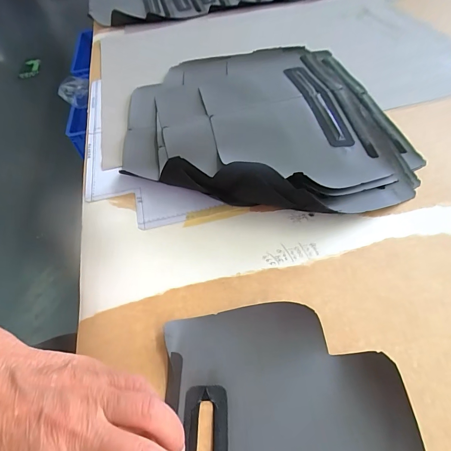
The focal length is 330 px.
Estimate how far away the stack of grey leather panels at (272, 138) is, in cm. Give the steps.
Opposite edges: (125, 133), (425, 161)
Actual size ≈ 36.6 cm
Size in pixels = sqrt((425 - 125)^2 + (161 - 133)^2) = 301 px
Distance = focal length * actual size / size in pixels = 330 * 36.6 / 301 = 40.1 cm
